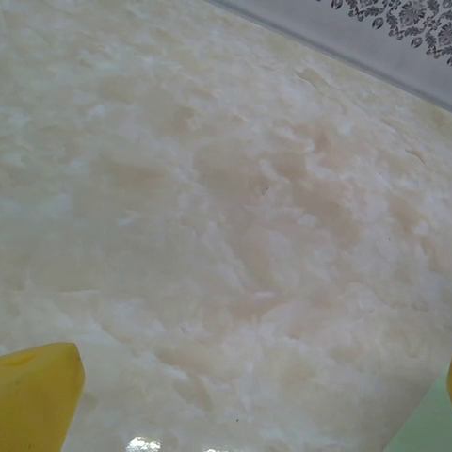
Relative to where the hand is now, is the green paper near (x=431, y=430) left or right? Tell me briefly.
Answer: Right, as far as I can tell.
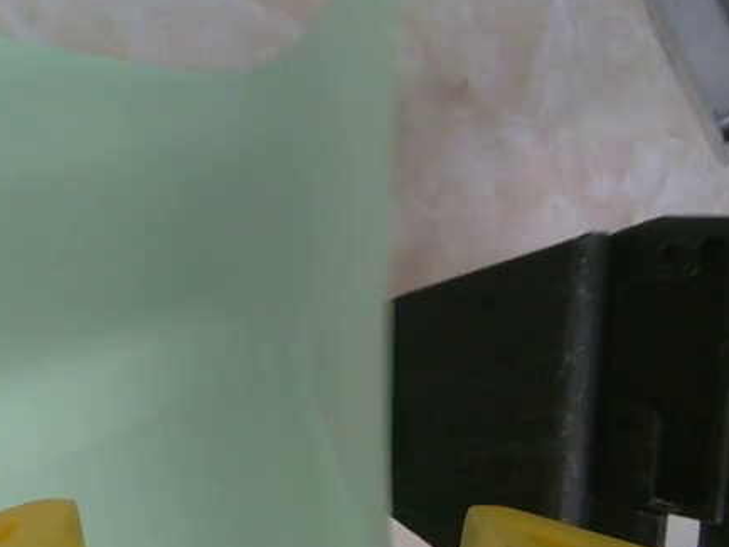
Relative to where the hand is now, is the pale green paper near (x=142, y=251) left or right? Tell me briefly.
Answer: Left, as far as I can tell.
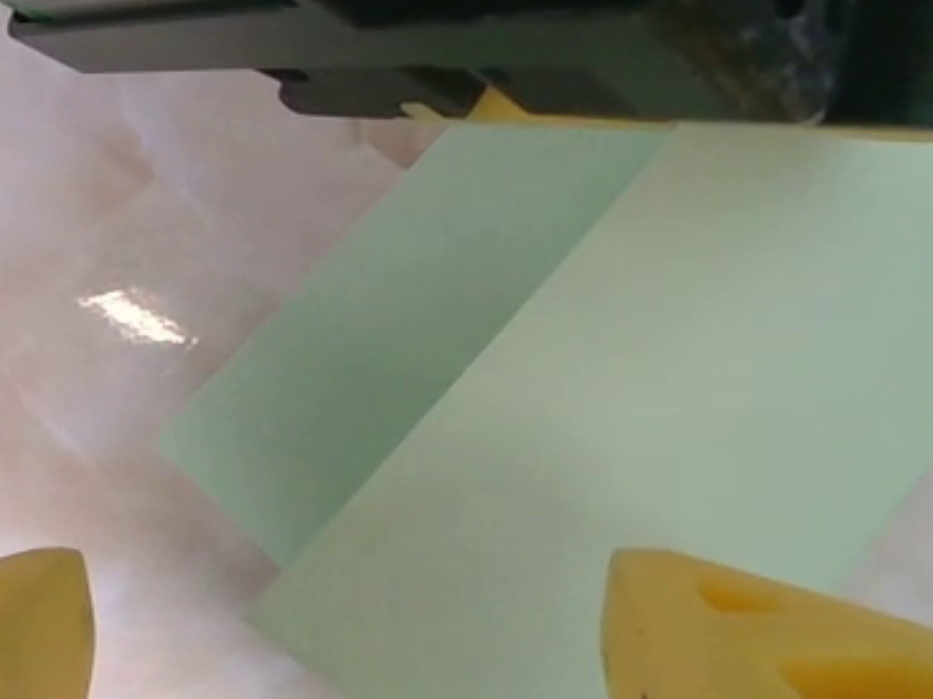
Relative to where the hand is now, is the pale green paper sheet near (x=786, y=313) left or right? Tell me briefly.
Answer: Right, as far as I can tell.
